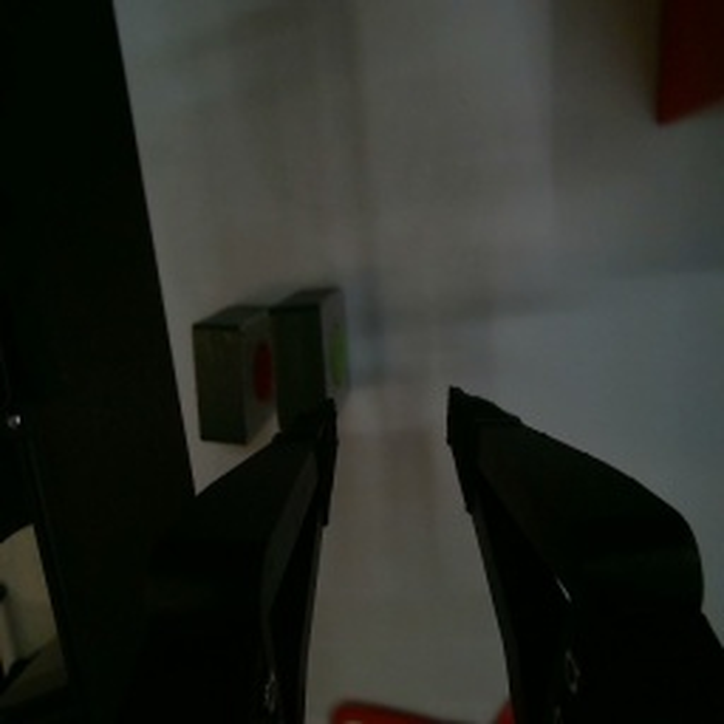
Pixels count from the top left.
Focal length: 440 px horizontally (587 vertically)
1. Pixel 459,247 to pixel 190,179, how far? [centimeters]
about 12.4 cm
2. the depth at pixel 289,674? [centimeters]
about 10.0 cm
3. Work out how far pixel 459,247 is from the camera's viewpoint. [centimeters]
about 18.9 cm
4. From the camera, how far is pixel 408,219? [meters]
about 0.190 m
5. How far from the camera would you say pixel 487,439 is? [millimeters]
about 106 mm
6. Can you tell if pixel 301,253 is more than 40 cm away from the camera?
no
